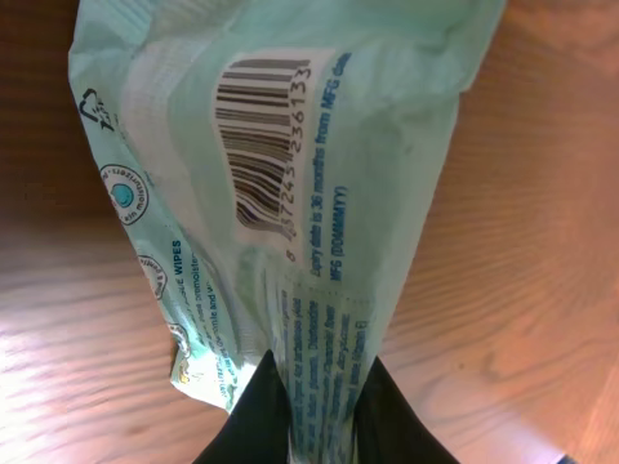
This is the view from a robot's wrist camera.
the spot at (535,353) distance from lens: 34.4 centimeters
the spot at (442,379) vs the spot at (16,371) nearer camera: the spot at (16,371)
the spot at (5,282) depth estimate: 9.1 centimeters
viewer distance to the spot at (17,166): 8.5 centimeters
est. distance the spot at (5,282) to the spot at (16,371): 2.4 centimeters
